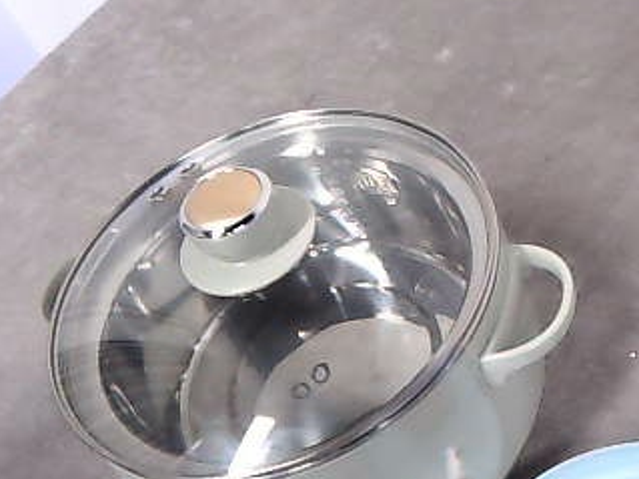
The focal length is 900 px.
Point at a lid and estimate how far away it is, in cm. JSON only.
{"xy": [315, 339], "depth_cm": 59.4}
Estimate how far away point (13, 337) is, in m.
0.69
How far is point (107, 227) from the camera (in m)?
0.50
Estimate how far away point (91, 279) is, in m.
0.49
